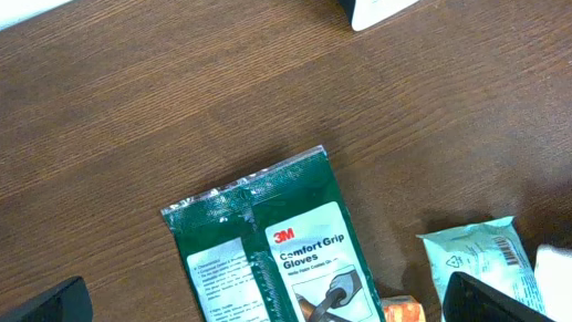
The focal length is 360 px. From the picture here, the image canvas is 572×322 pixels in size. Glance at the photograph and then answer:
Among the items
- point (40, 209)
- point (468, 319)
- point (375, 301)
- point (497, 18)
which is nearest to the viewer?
point (468, 319)

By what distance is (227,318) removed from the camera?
274 millimetres

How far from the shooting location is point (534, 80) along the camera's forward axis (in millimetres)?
334

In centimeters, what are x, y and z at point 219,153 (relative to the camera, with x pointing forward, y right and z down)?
(31.0, -5.8, -0.7)

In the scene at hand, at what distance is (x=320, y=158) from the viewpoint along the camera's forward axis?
280mm

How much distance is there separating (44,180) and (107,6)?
0.17m

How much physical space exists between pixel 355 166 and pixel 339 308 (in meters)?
0.12

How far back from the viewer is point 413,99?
326mm

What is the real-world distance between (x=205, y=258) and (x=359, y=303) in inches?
4.79

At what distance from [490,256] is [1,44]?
455 mm

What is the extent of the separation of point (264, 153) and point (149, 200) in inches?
4.19

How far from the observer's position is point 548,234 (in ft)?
1.02

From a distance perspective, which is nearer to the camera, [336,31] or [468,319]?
[468,319]

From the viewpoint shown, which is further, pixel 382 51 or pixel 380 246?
pixel 382 51

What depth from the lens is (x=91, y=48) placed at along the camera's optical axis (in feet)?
1.05

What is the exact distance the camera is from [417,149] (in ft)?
1.04

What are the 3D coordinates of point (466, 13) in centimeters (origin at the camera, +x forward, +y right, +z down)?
(34.1, 16.7, -13.7)

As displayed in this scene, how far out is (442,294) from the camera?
283 mm

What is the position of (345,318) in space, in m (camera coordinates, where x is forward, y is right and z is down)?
(0.261, 0.043, 0.114)

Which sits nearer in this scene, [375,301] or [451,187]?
[375,301]

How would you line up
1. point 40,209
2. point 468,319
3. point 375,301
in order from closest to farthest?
1. point 468,319
2. point 375,301
3. point 40,209

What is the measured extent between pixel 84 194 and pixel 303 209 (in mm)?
188

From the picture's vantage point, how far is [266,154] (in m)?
0.31
